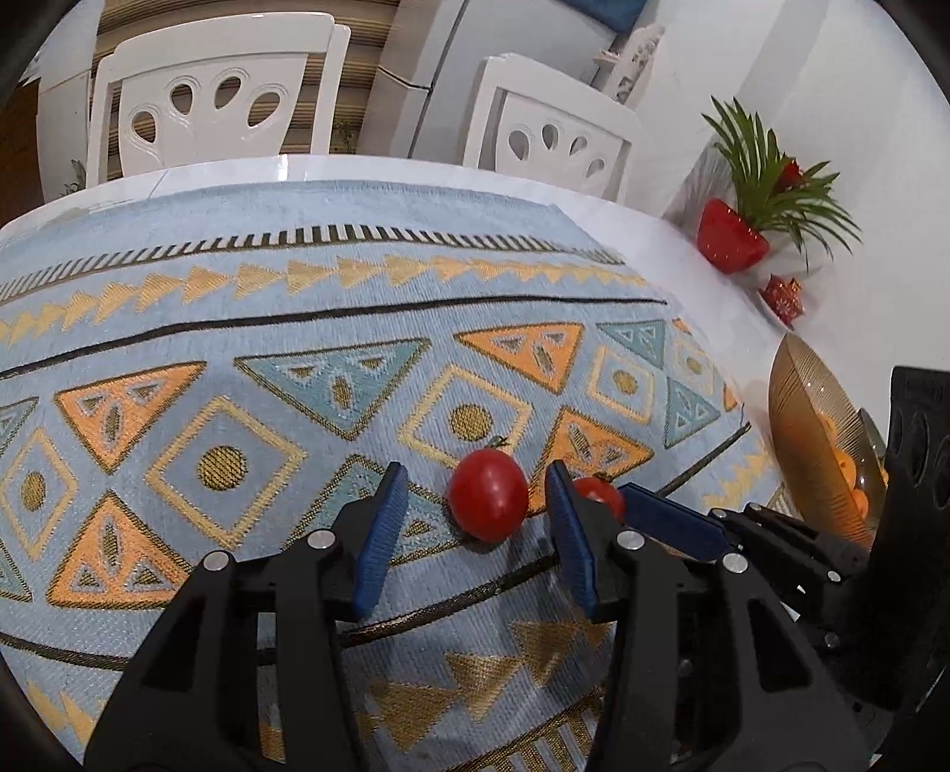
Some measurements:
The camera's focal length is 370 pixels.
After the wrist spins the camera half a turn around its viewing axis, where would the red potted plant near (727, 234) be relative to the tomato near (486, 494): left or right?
left
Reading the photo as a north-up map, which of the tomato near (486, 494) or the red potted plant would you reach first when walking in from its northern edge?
the red potted plant
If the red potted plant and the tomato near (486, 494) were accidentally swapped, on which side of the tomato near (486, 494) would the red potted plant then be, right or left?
left
